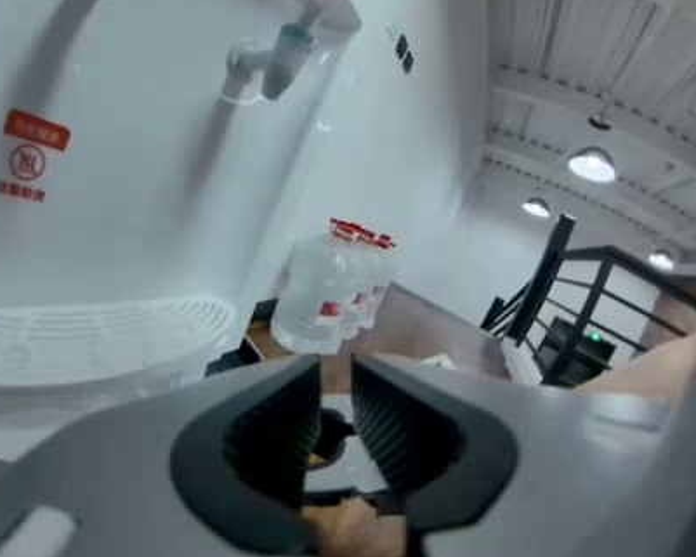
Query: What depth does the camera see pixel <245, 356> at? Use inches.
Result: Estimated at 22.9 in.
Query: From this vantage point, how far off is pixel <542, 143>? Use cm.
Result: Somewhere near 341.1 cm.
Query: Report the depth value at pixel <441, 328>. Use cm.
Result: 203.8 cm, roughly.
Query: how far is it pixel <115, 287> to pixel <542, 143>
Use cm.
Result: That's roughly 513.3 cm.
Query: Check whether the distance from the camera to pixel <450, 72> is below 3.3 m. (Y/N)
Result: Y
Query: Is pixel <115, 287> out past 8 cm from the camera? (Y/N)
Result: Y
